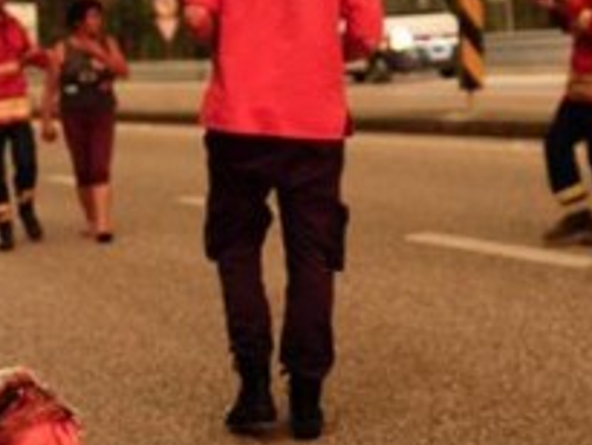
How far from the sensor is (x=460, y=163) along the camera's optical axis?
1505cm

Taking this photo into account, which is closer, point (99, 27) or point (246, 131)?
point (246, 131)

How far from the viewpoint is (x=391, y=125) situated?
1986cm

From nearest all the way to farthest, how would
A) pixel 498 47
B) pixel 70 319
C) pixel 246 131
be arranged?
pixel 246 131 < pixel 70 319 < pixel 498 47

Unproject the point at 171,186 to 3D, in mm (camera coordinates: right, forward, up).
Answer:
(-1203, 14703, 347)

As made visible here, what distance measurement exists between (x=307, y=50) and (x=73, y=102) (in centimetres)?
614

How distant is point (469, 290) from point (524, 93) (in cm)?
1756

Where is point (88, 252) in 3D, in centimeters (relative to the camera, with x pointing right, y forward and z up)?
(-144, 1051, -21)

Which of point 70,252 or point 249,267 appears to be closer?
point 249,267

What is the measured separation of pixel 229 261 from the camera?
18.1 feet

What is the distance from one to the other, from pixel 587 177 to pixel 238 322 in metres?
7.99

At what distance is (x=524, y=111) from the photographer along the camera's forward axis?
19271mm

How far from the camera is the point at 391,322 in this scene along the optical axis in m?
7.45

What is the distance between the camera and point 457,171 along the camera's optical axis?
1428cm

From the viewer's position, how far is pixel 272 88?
5380mm

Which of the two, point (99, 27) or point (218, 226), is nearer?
point (218, 226)

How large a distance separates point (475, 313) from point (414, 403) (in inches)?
70.1

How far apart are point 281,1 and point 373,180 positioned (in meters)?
8.50

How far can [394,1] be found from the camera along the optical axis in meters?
35.4

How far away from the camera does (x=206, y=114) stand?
559cm

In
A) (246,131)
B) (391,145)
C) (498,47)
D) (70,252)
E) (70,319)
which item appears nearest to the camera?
(246,131)

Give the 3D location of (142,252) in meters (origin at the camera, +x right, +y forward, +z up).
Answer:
(-1.04, 10.33, -0.21)

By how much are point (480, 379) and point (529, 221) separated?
4.76 m
